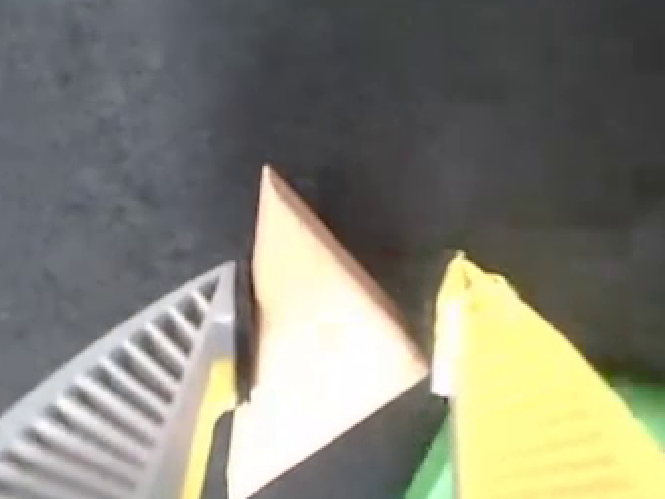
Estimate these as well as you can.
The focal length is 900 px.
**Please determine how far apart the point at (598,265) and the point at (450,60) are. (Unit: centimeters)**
~3.6 cm

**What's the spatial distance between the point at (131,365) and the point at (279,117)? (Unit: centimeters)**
~3.4 cm

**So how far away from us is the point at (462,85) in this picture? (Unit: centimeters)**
~10.2 cm

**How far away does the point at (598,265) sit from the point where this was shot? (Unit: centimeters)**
~11.8 cm

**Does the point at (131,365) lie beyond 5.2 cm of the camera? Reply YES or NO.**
YES

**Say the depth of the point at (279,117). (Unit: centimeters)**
~10.4 cm

